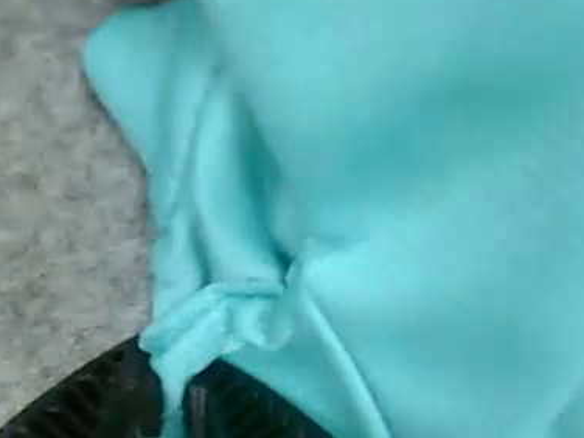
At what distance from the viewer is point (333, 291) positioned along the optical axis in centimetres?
10.7

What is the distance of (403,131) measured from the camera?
0.10 meters

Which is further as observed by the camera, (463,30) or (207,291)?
(207,291)

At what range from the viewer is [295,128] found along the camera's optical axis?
9.7 centimetres

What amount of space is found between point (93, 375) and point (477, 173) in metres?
0.07

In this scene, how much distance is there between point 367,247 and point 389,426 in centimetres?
3.1

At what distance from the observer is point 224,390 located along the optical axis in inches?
4.52

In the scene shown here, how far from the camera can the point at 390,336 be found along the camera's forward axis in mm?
109

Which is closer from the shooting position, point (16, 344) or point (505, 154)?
point (505, 154)

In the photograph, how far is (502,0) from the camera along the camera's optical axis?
0.09 m

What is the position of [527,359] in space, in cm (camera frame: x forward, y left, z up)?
(10.8, -3.4, -2.1)

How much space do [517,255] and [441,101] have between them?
0.02m

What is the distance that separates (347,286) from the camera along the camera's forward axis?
0.11m

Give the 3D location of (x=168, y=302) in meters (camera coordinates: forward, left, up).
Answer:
(0.115, 0.020, -0.014)

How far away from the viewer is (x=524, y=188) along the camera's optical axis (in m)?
0.10

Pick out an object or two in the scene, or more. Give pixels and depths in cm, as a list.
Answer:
- teal shirt [423, 137]: 9.8 cm

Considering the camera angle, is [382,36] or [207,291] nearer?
[382,36]

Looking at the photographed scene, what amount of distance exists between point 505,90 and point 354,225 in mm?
26
